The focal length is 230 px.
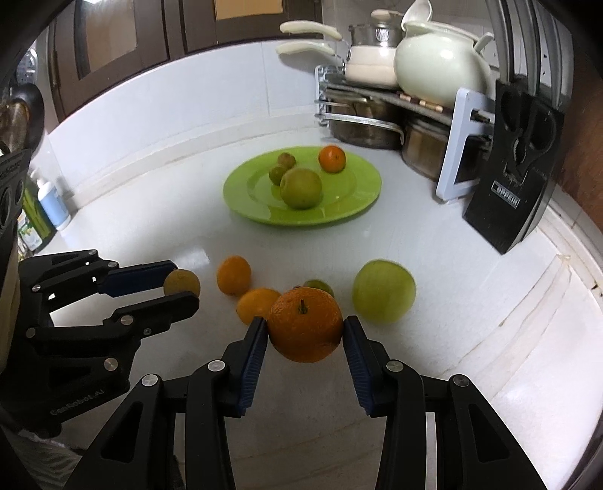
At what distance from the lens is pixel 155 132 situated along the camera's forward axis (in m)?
0.403

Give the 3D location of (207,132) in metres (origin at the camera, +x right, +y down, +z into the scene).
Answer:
(-0.231, -0.294, 0.454)

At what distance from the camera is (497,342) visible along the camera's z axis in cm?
14.7

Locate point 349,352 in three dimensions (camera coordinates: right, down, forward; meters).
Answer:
(0.020, 0.043, 0.097)

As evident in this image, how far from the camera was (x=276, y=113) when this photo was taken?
49.3cm

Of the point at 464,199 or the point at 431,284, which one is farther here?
the point at 464,199

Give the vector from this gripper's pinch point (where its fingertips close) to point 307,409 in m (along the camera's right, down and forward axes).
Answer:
(0.001, 0.067, 0.005)

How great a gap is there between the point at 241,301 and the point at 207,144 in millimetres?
464

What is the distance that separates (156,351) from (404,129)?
0.474m

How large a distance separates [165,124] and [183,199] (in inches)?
10.36

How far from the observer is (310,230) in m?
0.256

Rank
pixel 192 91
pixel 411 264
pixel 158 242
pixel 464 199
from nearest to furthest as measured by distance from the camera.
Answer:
pixel 411 264 → pixel 158 242 → pixel 464 199 → pixel 192 91

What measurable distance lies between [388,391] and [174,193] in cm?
40.9

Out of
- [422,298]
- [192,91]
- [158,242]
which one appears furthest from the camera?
[192,91]

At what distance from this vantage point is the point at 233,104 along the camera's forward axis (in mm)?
440

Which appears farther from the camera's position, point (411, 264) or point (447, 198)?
point (447, 198)

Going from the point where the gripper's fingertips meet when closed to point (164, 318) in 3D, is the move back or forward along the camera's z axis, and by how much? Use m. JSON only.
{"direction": "back", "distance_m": 0.026}

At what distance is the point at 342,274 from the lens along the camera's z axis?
8.39 inches

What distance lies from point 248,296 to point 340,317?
85 millimetres

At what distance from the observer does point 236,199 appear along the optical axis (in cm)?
28.0

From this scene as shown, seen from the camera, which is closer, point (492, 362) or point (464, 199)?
point (492, 362)

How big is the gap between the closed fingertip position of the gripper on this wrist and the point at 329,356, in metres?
0.052

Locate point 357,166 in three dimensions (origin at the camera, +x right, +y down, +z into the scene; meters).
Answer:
(0.080, -0.140, 0.330)

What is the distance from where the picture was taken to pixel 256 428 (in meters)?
0.125

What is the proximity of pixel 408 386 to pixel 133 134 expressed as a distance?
634 mm

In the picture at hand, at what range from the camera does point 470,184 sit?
0.907 ft

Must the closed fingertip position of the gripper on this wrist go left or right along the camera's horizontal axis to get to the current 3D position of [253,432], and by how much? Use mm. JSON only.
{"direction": "left", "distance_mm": 37}
